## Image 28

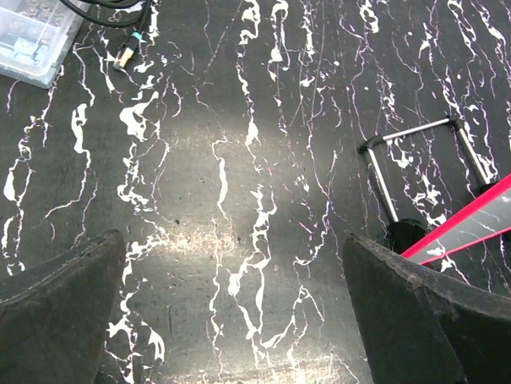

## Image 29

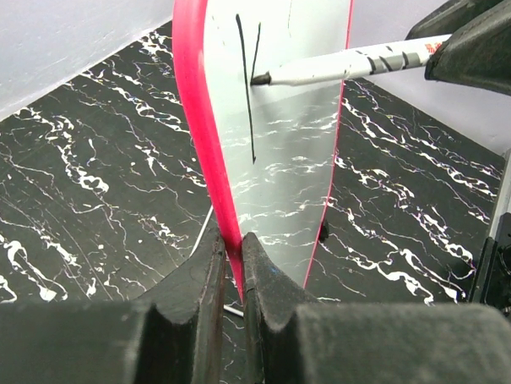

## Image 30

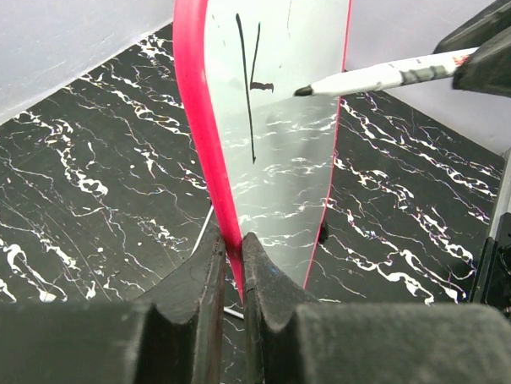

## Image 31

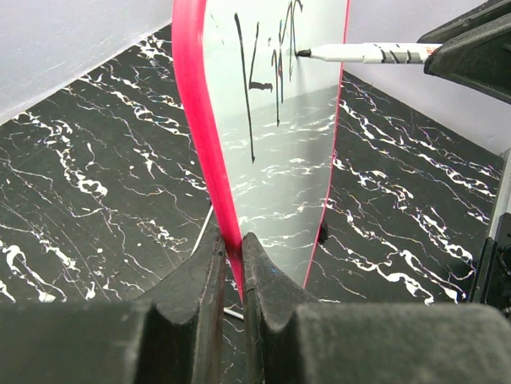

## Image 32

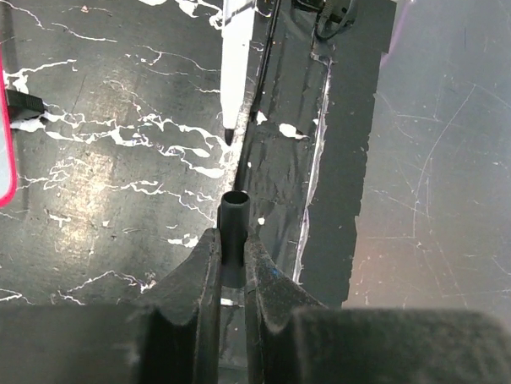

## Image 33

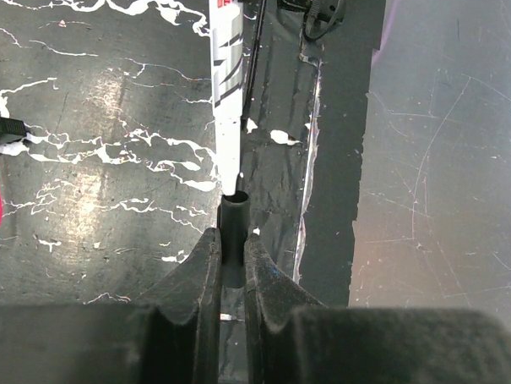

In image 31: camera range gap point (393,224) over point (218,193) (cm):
47
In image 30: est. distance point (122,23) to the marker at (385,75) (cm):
63
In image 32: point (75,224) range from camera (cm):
28
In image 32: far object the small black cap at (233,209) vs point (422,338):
small black cap at (233,209)
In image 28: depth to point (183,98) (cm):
39
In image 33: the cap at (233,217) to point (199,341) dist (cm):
9
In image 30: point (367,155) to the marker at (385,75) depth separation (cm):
51
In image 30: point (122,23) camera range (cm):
63
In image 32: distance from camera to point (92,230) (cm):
29
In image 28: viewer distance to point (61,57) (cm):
36
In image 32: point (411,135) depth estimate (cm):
39
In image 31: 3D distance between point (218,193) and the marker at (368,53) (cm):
12
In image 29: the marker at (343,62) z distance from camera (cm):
12
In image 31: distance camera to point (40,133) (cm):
53
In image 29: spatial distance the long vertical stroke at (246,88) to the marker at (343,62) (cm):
4
